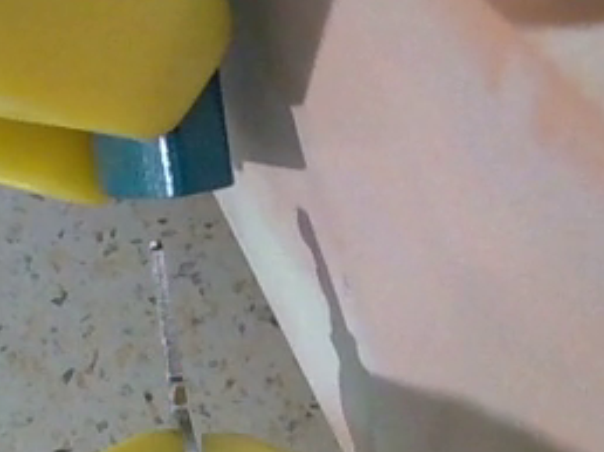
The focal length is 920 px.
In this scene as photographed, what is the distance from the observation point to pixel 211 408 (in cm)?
17.9

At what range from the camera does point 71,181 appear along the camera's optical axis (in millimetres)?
104

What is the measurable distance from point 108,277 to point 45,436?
0.035m

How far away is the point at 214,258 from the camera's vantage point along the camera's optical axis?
0.194 meters

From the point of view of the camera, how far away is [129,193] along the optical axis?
0.319 ft

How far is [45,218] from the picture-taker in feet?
0.662

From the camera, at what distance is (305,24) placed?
3.50 inches

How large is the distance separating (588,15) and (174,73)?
4.3cm

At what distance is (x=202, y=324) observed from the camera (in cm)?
18.7

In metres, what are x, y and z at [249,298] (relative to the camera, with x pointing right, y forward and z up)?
(-0.011, 0.189, -0.015)

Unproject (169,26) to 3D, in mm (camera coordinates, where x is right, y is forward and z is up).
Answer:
(-12, 81, 18)

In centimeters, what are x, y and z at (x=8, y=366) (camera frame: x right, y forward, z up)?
(-6.0, 18.6, -2.9)

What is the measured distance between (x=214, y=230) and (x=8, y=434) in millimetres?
59

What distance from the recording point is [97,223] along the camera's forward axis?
200 mm

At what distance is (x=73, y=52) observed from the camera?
7.5cm
